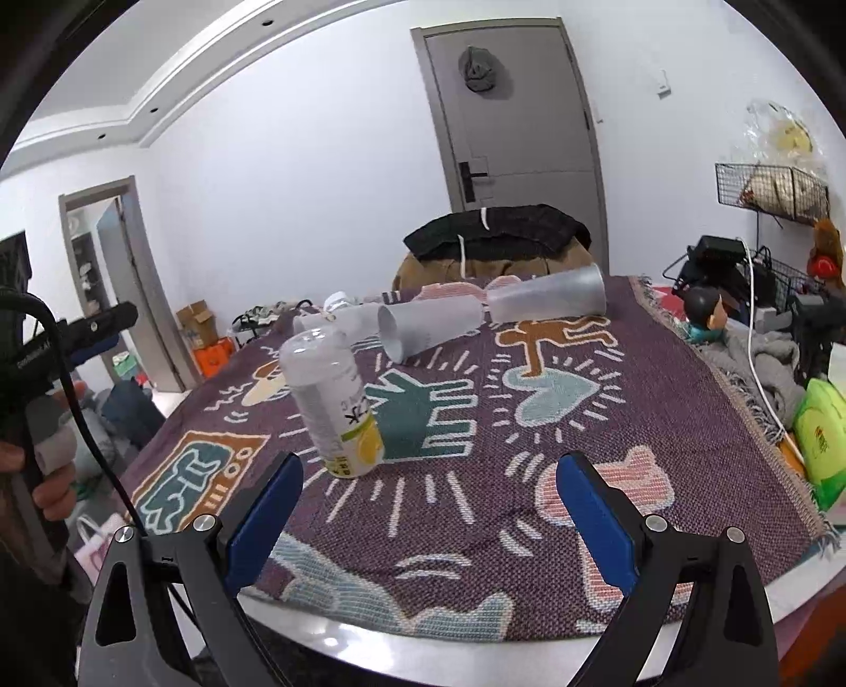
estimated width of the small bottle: 0.057 metres
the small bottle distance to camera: 0.238 metres
